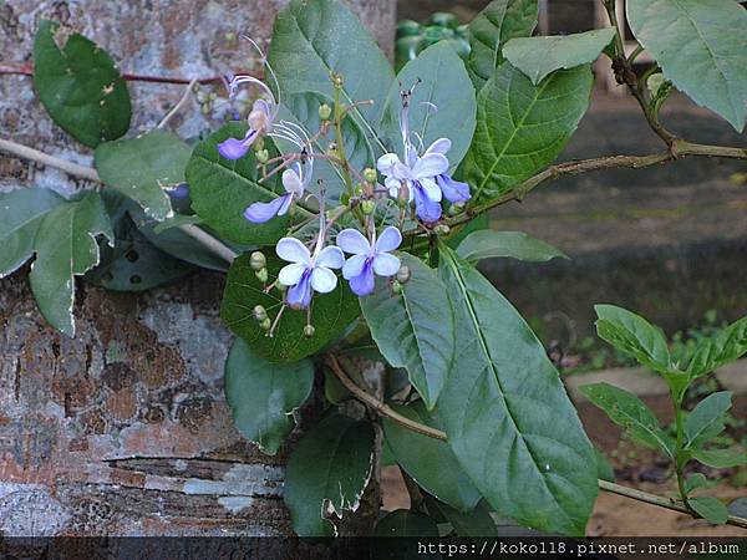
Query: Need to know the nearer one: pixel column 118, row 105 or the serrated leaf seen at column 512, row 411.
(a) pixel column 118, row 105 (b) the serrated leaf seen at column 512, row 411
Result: (b) the serrated leaf seen at column 512, row 411
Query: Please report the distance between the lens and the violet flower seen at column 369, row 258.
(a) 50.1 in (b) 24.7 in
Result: (b) 24.7 in
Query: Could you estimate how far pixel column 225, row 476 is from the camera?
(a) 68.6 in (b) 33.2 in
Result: (b) 33.2 in
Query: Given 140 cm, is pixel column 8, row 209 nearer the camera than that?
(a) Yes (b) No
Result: (a) Yes
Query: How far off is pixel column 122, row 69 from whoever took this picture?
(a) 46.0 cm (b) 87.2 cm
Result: (b) 87.2 cm
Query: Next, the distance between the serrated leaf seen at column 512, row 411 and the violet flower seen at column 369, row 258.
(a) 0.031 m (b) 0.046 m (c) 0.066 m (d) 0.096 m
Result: (d) 0.096 m
